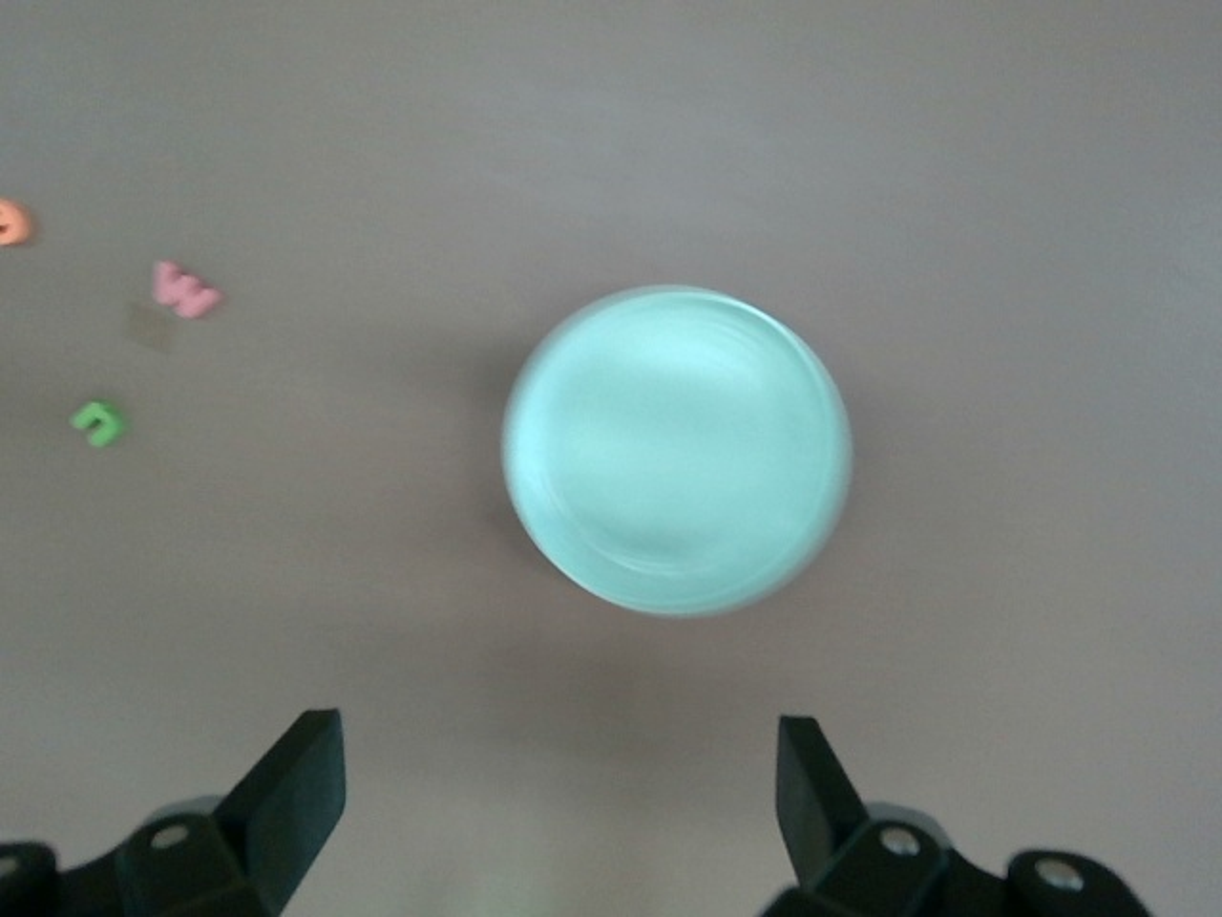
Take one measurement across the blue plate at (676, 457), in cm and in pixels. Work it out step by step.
True size ≈ 19.9 cm
Opposite edges: (560, 567), (793, 333)
Size in the image = √((793 - 560)² + (567 - 333)²) = 330 px
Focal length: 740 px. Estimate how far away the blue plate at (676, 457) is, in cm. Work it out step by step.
Depth = focal length × true size / size in the image = 740 × 19.9 / 330 = 44.6 cm
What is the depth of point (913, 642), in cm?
49.5
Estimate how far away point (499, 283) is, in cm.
43.9
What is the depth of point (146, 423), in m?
0.47
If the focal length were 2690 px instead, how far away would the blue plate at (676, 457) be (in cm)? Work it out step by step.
Depth = focal length × true size / size in the image = 2690 × 19.9 / 330 = 162.2 cm
